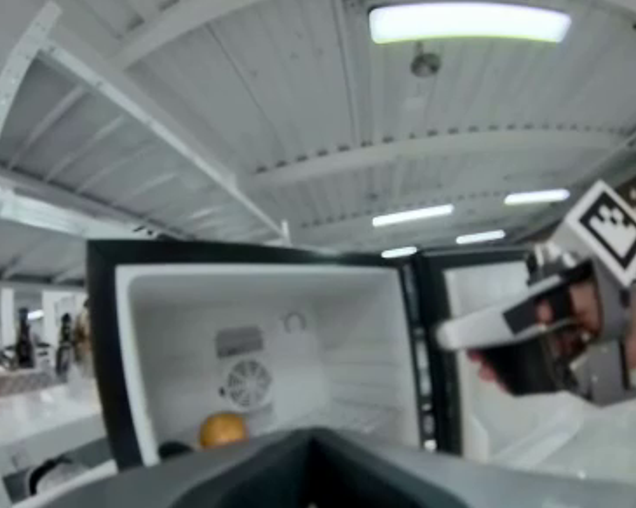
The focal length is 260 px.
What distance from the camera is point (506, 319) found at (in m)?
0.158

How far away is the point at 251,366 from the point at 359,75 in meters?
2.162

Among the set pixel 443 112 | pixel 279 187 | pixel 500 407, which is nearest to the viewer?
pixel 500 407

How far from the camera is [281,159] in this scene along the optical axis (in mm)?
2770

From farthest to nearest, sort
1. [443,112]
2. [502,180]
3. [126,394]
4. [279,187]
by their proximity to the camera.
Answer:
[502,180], [279,187], [443,112], [126,394]

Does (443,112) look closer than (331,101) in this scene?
No

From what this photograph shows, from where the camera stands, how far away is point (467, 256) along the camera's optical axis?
0.410 metres

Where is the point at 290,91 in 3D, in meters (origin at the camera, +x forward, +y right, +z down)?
(1.919, -0.202, -1.265)

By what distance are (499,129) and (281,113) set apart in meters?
2.328

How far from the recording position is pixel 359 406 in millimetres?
431

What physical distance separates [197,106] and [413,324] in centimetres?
221.3

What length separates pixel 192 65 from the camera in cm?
149.5

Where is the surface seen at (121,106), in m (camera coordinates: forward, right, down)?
(0.612, -0.547, -0.443)

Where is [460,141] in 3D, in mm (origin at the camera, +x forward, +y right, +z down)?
(2592, 1505, -1231)

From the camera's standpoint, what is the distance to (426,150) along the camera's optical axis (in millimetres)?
2636

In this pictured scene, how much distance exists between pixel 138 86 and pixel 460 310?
1932 millimetres

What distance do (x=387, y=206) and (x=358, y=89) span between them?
98.82 inches

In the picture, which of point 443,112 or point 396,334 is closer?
point 396,334

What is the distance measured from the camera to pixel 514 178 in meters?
3.638

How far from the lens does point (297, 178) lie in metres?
2.828

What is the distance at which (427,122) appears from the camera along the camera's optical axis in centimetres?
245.6

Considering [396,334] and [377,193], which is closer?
[396,334]

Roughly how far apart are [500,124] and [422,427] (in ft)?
10.711
